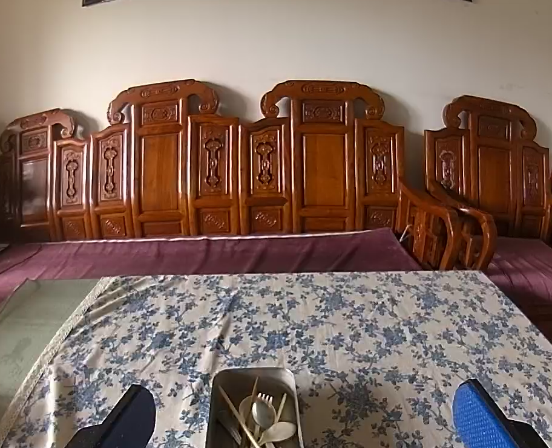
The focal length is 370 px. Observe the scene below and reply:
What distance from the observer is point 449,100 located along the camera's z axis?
4.948 feet

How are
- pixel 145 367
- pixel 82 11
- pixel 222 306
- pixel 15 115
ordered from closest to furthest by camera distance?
pixel 145 367
pixel 222 306
pixel 82 11
pixel 15 115

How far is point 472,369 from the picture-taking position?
0.56 meters

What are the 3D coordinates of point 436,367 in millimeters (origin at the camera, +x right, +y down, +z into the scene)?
(282, 247, 576)

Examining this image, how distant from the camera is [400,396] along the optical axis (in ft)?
1.69

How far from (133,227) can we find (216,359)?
1111 millimetres

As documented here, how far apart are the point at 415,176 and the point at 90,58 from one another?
1.62m

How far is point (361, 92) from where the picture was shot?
1.49 meters

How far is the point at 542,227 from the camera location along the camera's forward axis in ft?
4.88

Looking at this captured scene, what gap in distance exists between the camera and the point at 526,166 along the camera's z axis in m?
1.49

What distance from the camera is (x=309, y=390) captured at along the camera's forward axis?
54.4 centimetres

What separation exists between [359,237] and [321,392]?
3.250ft

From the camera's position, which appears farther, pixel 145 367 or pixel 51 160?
pixel 51 160

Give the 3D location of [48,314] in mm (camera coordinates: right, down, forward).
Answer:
(-564, 196, 770)

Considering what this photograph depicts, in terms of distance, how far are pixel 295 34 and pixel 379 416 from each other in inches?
58.50

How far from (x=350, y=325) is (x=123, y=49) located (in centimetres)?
154.3

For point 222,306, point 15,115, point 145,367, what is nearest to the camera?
point 145,367

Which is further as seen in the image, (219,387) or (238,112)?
(238,112)

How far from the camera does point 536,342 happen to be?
609mm

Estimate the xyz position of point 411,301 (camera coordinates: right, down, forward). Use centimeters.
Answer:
(30.8, 17.2, 79.2)

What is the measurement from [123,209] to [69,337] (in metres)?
0.97

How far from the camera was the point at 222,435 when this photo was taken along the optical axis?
454 millimetres
